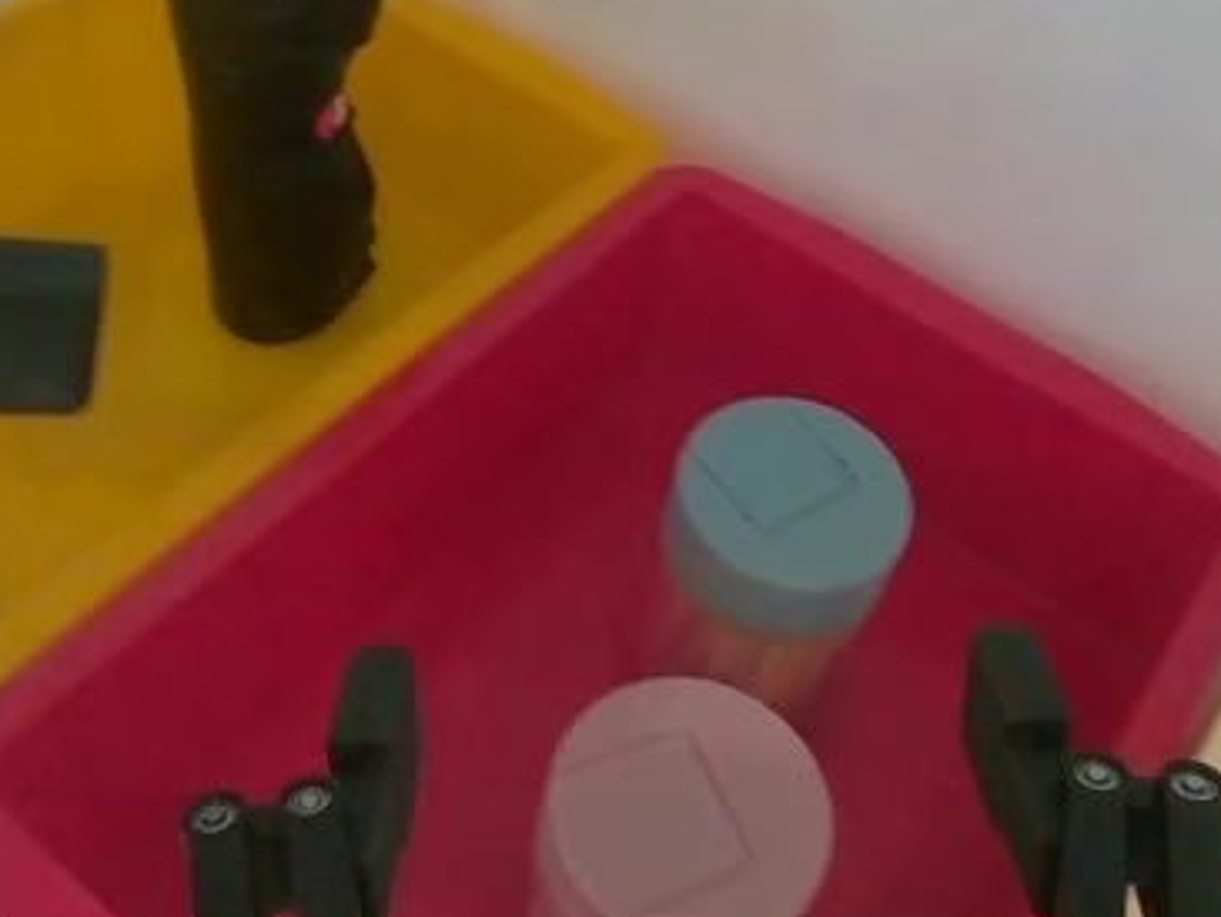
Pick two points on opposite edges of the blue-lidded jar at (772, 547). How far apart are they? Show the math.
Physical size ≈ 4.6 cm
Edges: (668, 515), (885, 583)
Size in pixels = √((885 − 668)² + (583 − 515)²) = 227 px
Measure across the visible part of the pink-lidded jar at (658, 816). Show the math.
Physical size ≈ 5.2 cm
Edges: (540, 816), (834, 816)
Size in pixels = 834 − 540 = 294 px
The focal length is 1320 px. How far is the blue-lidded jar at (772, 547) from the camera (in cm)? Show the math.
Depth = focal length × physical size ÷ size in pixels = 1320 × 4.6 ÷ 227 = 26.7 cm
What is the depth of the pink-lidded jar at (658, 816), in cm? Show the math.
Depth = focal length × physical size ÷ size in pixels = 1320 × 5.2 ÷ 294 = 23.3 cm
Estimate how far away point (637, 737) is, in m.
0.242
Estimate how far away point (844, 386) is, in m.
0.376
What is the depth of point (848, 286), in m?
0.358
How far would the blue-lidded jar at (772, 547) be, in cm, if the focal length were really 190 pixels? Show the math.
Depth = focal length × physical size ÷ size in pixels = 190 × 4.6 ÷ 227 = 3.9 cm
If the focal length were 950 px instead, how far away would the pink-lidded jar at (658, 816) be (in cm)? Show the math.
Depth = focal length × physical size ÷ size in pixels = 950 × 5.2 ÷ 294 = 16.8 cm
